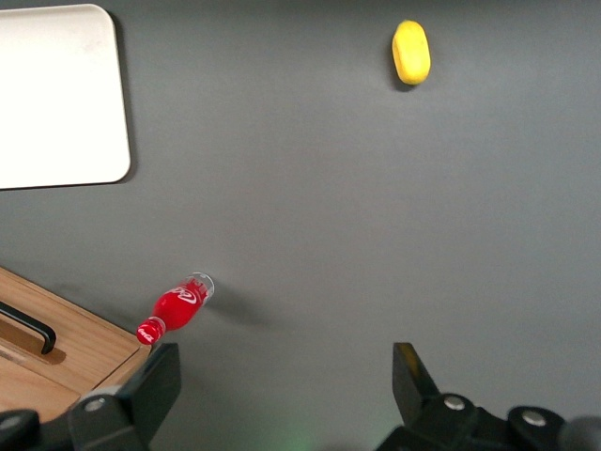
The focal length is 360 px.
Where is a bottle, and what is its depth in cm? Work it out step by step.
Location: (176, 307)
Opposite edges: (161, 296), (187, 321)
Span in the image = sqrt((187 - 161)^2 + (321 - 296)^2) = 36 px
Actual span ≈ 5.0 cm
Depth = focal length * actual span / span in the image = 360 * 5.0 / 36 = 50.0 cm
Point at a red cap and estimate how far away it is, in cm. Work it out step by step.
Location: (151, 329)
Opposite edges: (140, 341), (161, 320)
Span in the image = sqrt((161 - 140)^2 + (341 - 320)^2) = 30 px
Actual span ≈ 3.4 cm
Depth = focal length * actual span / span in the image = 360 * 3.4 / 30 = 40.8 cm
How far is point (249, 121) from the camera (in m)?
0.56
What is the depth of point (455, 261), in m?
0.59
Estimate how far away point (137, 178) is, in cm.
58.3
